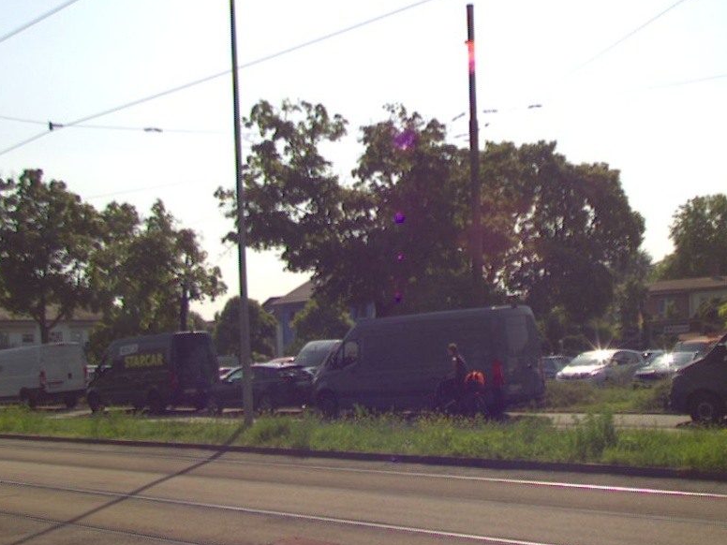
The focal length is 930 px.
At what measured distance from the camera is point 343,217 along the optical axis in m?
27.6

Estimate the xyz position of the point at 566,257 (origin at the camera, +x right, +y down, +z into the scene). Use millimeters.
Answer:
(10550, -737, 48762)

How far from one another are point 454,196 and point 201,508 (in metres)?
18.8

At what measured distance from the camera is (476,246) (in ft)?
85.4

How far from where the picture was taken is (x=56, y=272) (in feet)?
134

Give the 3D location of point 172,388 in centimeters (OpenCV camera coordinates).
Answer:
(-612, 364, 3002)

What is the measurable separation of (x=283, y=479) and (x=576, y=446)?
12.2ft

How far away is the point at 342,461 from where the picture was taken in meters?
13.2

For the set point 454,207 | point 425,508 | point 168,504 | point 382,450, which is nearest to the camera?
point 425,508

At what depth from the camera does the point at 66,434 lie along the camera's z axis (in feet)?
62.6

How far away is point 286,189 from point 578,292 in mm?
23347

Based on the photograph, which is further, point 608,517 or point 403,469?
point 403,469

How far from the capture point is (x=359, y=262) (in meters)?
27.1

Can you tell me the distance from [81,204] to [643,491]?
1336 inches

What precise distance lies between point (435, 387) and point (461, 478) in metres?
12.0

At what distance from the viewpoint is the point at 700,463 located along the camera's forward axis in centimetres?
1032

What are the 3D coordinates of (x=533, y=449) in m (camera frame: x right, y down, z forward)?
(2.20, 2.22, 11.91)

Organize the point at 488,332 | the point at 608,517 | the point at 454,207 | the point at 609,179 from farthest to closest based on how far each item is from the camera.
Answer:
the point at 609,179 → the point at 454,207 → the point at 488,332 → the point at 608,517

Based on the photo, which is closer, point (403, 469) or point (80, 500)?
point (80, 500)

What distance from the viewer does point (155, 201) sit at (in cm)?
3479

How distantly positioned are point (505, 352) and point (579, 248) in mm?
29919

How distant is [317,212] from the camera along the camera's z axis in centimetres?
2816

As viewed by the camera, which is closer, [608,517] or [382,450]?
[608,517]
